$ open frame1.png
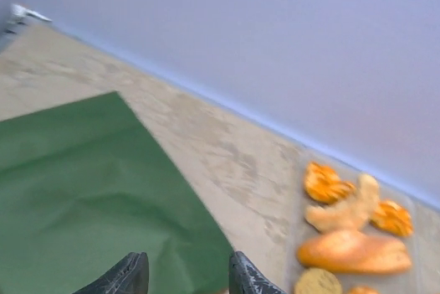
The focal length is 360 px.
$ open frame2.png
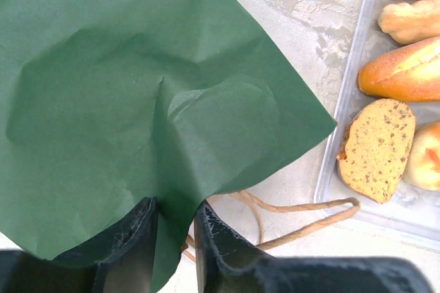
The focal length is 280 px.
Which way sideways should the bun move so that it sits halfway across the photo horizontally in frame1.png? left
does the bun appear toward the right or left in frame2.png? right
